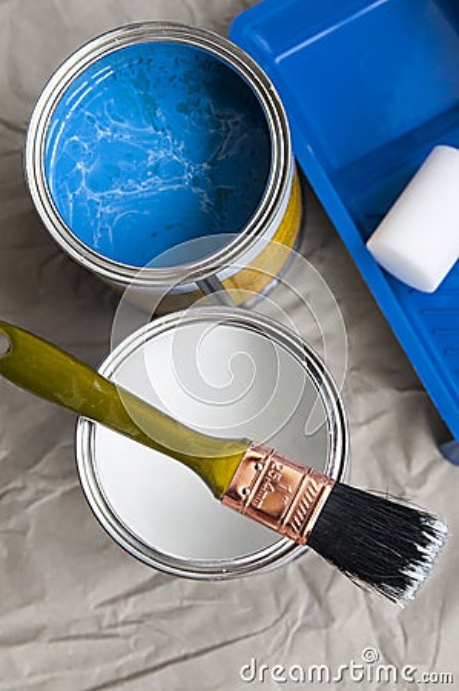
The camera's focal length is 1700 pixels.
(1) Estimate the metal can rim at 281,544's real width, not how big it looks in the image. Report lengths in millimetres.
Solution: 107 millimetres
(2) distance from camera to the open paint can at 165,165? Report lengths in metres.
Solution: 0.694 metres
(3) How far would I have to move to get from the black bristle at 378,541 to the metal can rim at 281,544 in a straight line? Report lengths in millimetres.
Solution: 50 millimetres
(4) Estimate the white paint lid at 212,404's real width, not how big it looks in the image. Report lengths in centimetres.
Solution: 10.6 centimetres
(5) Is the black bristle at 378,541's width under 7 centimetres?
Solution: yep
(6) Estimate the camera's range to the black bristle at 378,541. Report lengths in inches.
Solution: 24.3 inches
